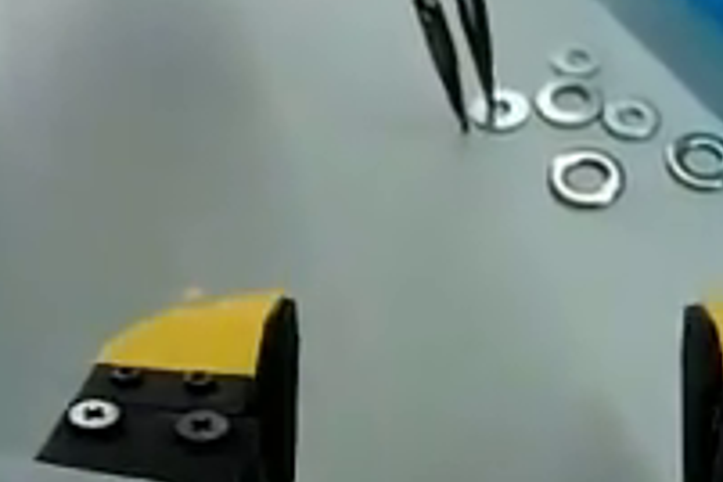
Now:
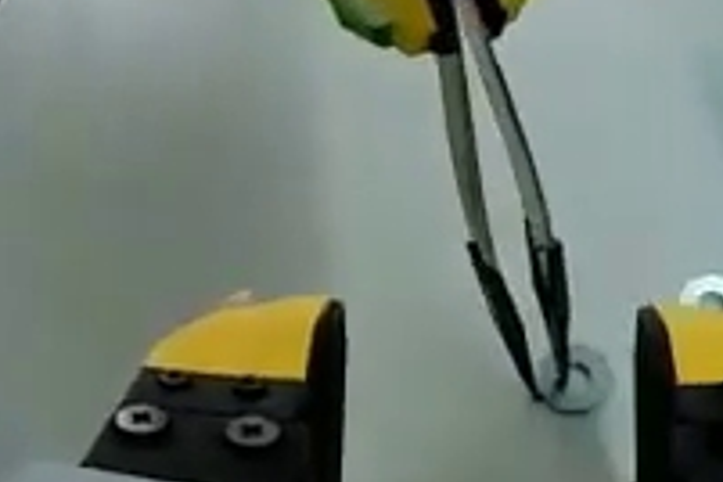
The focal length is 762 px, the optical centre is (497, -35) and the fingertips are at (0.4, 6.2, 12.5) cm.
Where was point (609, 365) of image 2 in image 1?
[512, 103]
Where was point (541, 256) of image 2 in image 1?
out of view
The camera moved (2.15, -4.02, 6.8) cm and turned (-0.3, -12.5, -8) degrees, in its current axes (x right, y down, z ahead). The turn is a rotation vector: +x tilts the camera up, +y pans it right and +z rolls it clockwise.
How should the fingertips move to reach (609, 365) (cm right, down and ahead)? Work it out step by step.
Same point in image 1: (512, 103)
Lens distortion: too large to triangulate
Depth by eye ≈ 13.9 cm
Right of the camera ≈ 2.3 cm
Down from the camera ≈ 8.2 cm
Offset = (right, down, depth) - fingertips = (2.3, 8.2, 13.9) - (0.4, 6.2, 12.5) = (1.9, 2.0, 1.4) cm
Between the fingers? no
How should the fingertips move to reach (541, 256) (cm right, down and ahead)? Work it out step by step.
Same point in image 1: out of view, so can't triangulate
Depth by eye ≈ 11.1 cm
Right of the camera ≈ 0.7 cm
Down from the camera ≈ 4.5 cm
Offset = (right, down, depth) - fingertips = (0.7, 4.5, 11.1) - (0.4, 6.2, 12.5) = (0.3, -1.7, -1.4) cm
Between the fingers? maybe
